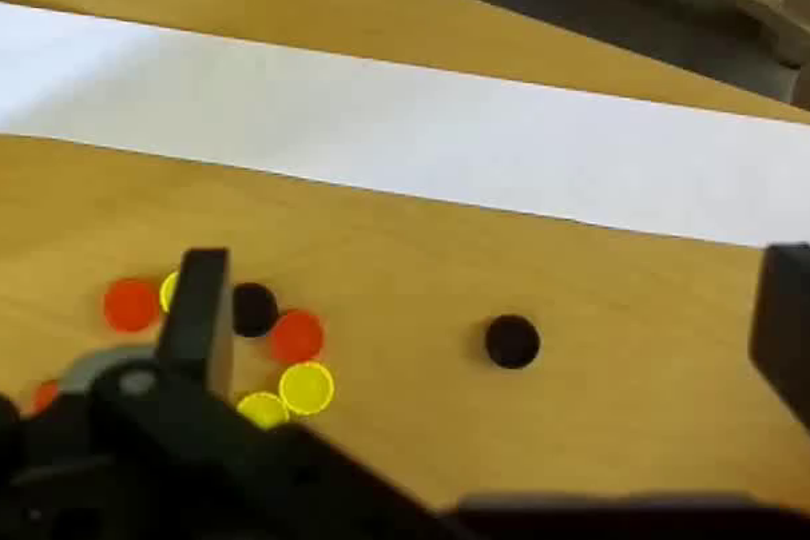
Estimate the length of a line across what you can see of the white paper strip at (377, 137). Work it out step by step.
Physical size ≈ 7.3 cm
Endpoints: (369, 188), (389, 63)
Size in the image = √((389 - 369)² + (188 - 63)²) = 127 px
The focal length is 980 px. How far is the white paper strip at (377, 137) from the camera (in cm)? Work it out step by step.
Depth = focal length × physical size / size in the image = 980 × 7.3 / 127 = 56.3 cm
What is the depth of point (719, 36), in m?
0.809
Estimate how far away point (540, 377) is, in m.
0.592
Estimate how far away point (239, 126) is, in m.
0.559
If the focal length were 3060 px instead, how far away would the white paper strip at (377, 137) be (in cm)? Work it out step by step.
Depth = focal length × physical size / size in the image = 3060 × 7.3 / 127 = 175.9 cm
